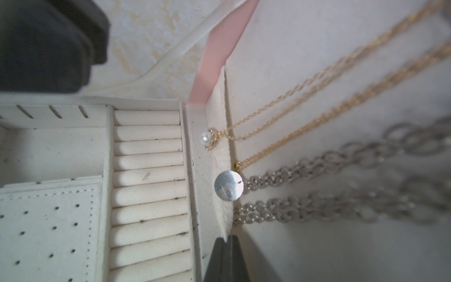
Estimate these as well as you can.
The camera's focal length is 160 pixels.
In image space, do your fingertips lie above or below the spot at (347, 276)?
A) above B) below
A) above

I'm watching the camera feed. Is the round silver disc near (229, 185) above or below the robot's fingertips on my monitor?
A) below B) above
B) above

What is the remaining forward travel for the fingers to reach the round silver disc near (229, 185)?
0.007 meters

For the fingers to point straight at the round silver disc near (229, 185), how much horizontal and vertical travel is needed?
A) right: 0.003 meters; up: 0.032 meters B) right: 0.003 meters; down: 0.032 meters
A) right: 0.003 meters; up: 0.032 meters

